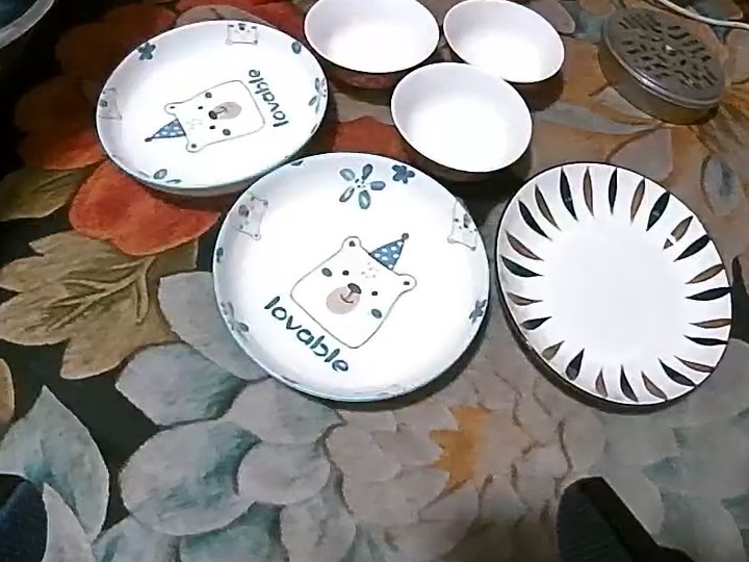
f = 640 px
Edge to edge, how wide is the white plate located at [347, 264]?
18.7 centimeters
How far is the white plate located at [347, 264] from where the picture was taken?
45.6 centimeters
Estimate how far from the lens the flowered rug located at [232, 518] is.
38.6 centimeters
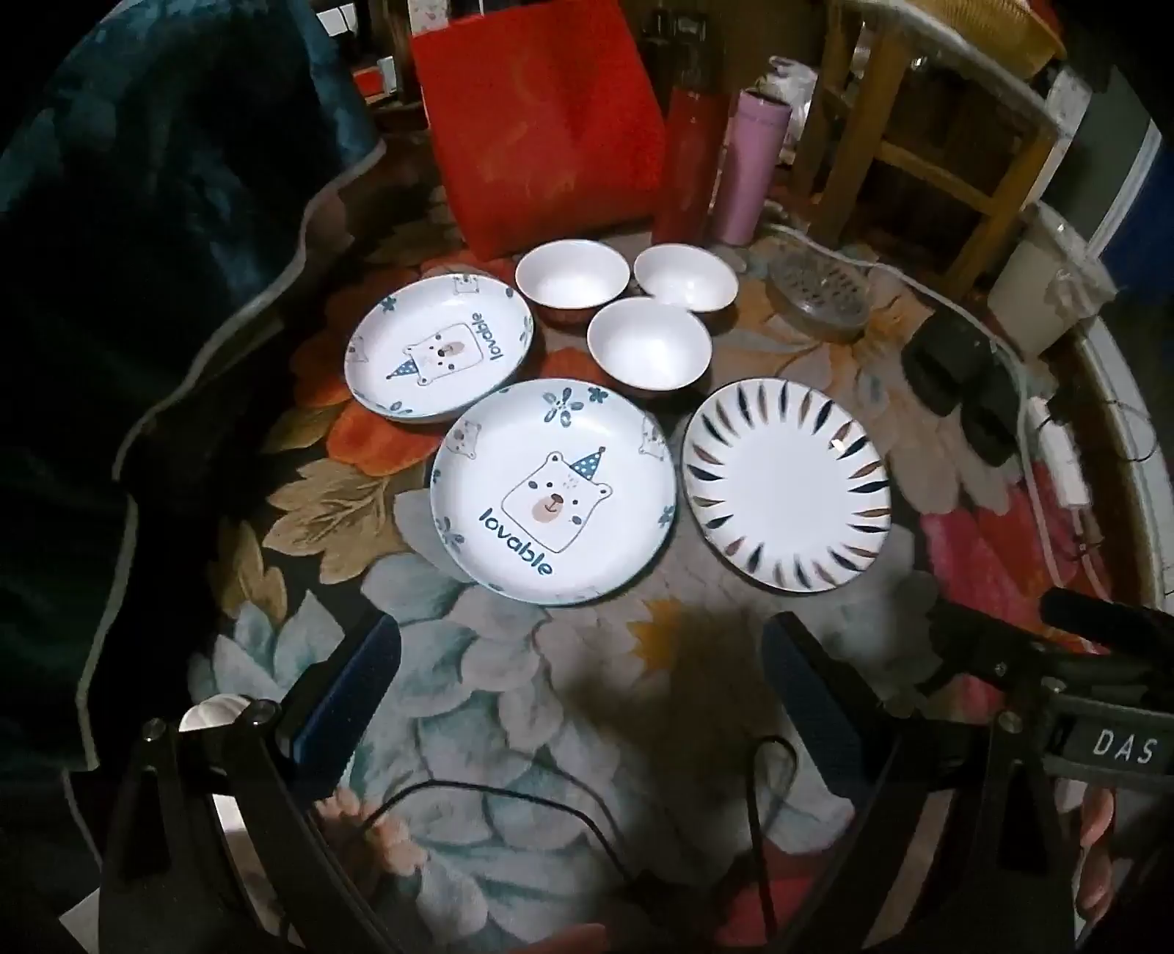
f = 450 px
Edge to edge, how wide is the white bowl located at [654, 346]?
11.2 centimeters
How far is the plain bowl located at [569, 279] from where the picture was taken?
44.8 centimeters
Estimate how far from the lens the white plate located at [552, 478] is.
36.7 centimeters
